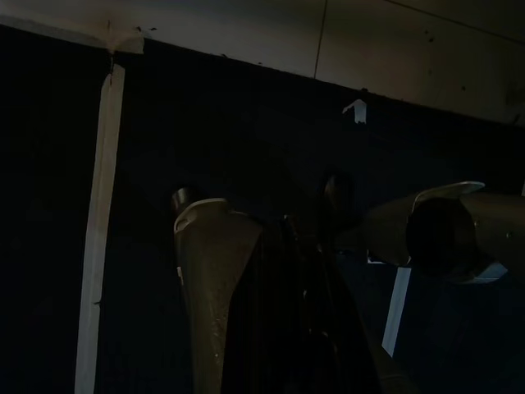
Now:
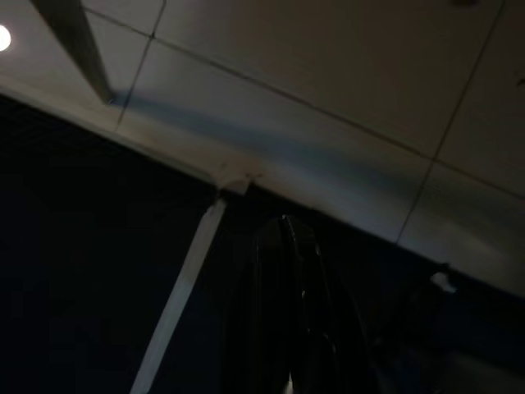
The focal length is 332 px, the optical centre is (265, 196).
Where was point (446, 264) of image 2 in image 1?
[365, 89]
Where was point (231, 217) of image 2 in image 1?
[135, 80]
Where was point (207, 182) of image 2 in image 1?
[95, 47]
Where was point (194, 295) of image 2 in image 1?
[118, 179]
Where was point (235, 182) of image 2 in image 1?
[128, 41]
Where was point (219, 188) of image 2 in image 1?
[111, 51]
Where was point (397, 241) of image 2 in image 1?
[314, 76]
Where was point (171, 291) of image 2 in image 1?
[91, 182]
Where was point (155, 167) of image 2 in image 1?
[25, 40]
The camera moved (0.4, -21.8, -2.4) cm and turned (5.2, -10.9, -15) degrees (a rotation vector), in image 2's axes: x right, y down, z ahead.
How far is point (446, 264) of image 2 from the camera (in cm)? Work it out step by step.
Same point in image 1: (365, 89)
Lens distortion: small
Corrected for the turn = (365, 89) rotated by (-5.2, 10.9, 15) degrees = (458, 153)
Shift in y = 153 - 264 = -111 px
Pixels from centre = 153 - 196 = -43 px
Depth = (focal length * move down - pixels from centre * move ahead) / shift = (332 * (-21.8) - (-43) * (-2.4)) / (-111) = (-7237.6 - 103.2) / (-111) = -7340.8 / (-111) = 66.1 cm
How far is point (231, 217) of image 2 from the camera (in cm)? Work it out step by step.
Same point in image 1: (135, 80)
Lens distortion: small
Corrected for the turn = (135, 80) rotated by (-5.2, 10.9, 15) degrees = (233, 98)
Shift in y = 98 - 217 = -119 px
Pixels from centre = 98 - 196 = -98 px
Depth = (focal length * move down - pixels from centre * move ahead) / shift = (332 * (-21.8) - (-98) * (-2.4)) / (-119) = (-7237.6 - 235.2) / (-119) = -7472.8 / (-119) = 62.8 cm
